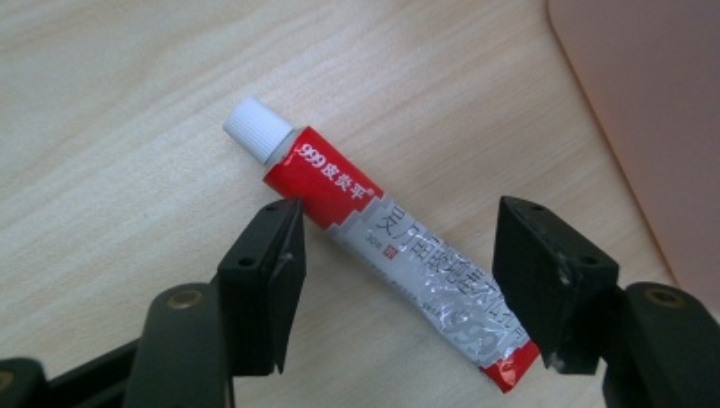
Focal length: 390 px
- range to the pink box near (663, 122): 113 mm
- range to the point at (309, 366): 131 mm
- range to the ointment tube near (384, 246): 116 mm
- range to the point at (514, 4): 135 mm
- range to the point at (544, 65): 138 mm
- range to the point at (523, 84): 137 mm
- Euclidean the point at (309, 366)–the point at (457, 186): 80 mm
